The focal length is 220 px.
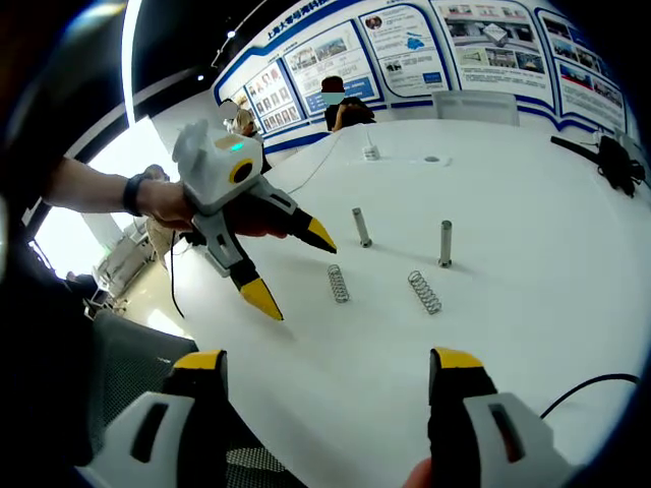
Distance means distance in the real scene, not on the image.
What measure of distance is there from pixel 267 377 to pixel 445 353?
0.593ft

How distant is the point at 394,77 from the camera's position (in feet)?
5.048

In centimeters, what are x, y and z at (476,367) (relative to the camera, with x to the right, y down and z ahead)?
(6.6, 5.2, 6.9)

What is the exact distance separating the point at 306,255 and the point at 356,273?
0.096 metres

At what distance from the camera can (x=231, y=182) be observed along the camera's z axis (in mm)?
169

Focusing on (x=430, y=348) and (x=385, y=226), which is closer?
(x=430, y=348)

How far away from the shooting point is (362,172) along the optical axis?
501 mm

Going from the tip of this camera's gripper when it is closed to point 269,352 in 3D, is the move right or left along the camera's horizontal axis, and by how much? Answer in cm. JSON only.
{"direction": "left", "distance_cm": 7.3}

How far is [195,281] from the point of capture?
395mm

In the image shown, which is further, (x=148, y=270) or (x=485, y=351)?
(x=148, y=270)

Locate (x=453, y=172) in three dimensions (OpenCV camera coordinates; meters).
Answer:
(0.260, -0.168, 0.374)

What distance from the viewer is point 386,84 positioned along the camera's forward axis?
165.3 centimetres

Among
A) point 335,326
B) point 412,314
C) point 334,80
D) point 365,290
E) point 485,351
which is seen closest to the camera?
point 485,351

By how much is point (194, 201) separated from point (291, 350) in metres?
0.184

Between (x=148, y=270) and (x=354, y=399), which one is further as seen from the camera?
(x=148, y=270)

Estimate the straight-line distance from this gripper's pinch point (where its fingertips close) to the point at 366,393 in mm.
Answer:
73

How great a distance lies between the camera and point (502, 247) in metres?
0.206

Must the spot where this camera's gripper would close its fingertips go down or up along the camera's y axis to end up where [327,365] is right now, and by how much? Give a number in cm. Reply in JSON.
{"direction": "down", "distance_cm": 4.8}

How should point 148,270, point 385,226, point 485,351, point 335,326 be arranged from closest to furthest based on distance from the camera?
point 485,351
point 335,326
point 385,226
point 148,270

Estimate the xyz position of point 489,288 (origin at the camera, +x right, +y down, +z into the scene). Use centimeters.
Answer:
(17.1, 3.8, 17.9)

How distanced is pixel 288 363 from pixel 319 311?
70 mm

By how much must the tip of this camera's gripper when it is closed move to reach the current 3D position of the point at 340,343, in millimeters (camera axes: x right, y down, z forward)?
(7, 30, 76)

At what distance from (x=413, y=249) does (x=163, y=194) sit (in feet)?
1.030

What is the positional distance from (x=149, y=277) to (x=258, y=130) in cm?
326.7

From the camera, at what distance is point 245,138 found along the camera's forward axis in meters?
0.163

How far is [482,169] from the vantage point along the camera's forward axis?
0.351 m

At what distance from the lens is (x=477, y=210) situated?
269 mm
